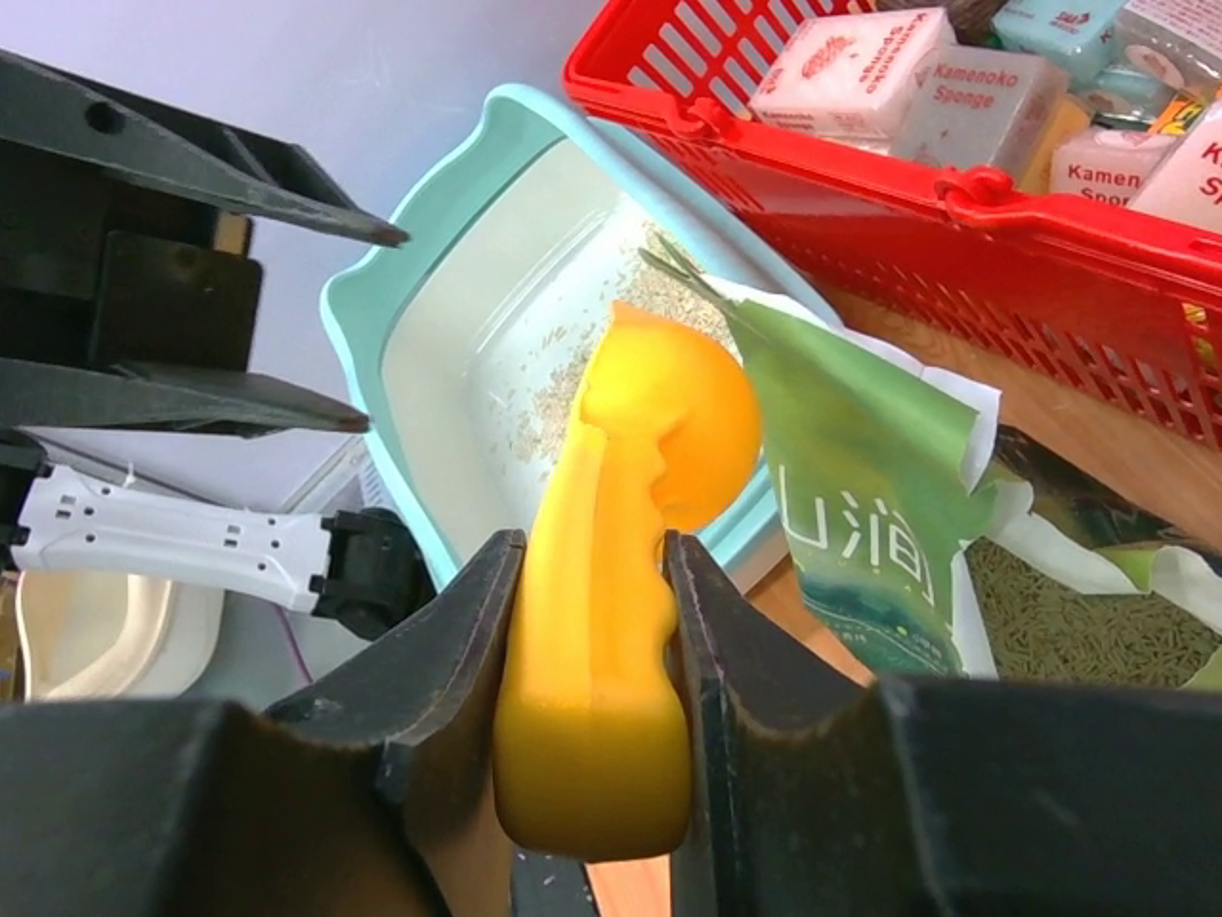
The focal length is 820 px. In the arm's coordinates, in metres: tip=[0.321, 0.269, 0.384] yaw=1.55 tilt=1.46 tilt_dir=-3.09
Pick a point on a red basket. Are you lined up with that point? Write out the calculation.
Red basket: at (1108, 339)
Where the gripper would land if lowered vertically: (1019, 807)
Error right in the picture ≈ 0.106 m
Error up in the picture ≈ 0.161 m
Picture right, in the arm's axes = (cos(yaw), sin(yaw)) = (cos(1.55), sin(1.55)) = (0.021, 1.000)
Picture up, in the arm's axes = (-sin(yaw), cos(yaw)) = (-1.000, 0.021)
Move = error right * picture right + error up * picture up = 0.106 * (0.021, 1.000) + 0.161 * (-1.000, 0.021) = (-0.159, 0.109) m
New position = tip + move = (0.321, 0.269) + (-0.159, 0.109) = (0.162, 0.378) m
Distance to move = sqrt((-0.159)^2 + 0.109^2) = 0.193 m
Lined up (within 0.02 m)? 0.193 >= 0.02, so no
